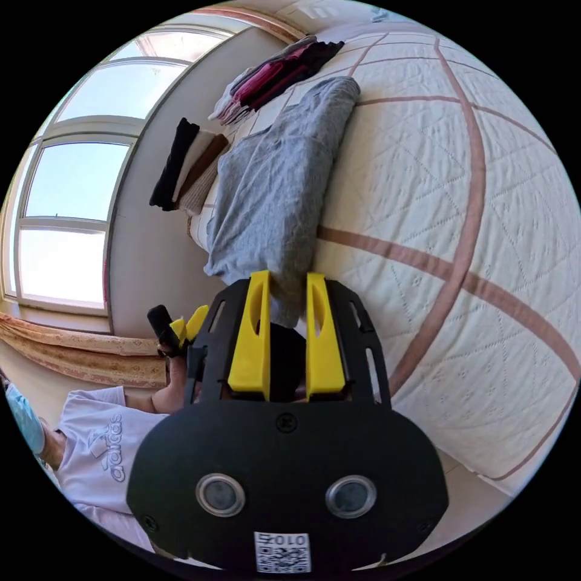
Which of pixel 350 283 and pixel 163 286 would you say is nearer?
pixel 350 283

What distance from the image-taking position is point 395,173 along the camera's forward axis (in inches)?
3.37

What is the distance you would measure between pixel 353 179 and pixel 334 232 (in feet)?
0.154

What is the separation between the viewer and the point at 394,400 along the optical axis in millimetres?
96

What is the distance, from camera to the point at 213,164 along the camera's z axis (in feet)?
1.633

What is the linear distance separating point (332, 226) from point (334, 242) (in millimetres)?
14

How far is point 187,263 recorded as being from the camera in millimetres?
1044

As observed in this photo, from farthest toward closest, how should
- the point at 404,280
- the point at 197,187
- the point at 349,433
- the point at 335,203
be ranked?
the point at 197,187 > the point at 335,203 > the point at 404,280 > the point at 349,433

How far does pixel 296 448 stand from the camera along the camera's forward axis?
0.038m

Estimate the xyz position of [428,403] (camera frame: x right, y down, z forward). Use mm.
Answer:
(91, 70, 76)

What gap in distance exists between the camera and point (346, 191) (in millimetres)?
115

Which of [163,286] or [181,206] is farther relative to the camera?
[163,286]

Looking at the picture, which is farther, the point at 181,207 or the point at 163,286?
the point at 163,286

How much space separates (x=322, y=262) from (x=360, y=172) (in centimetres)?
8.0

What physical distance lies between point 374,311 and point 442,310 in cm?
4.3

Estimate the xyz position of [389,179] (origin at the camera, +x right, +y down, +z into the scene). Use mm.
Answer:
(69, -83, 90)

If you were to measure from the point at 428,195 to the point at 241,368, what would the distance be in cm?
14.0

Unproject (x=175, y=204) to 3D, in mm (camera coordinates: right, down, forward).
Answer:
(-460, -371, 521)

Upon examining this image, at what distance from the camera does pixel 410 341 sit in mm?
86

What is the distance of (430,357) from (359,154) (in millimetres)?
157

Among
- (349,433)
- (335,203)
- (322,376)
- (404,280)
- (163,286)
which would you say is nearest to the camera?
(349,433)

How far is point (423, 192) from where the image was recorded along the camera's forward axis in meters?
0.074

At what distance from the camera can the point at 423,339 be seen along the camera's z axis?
80 millimetres
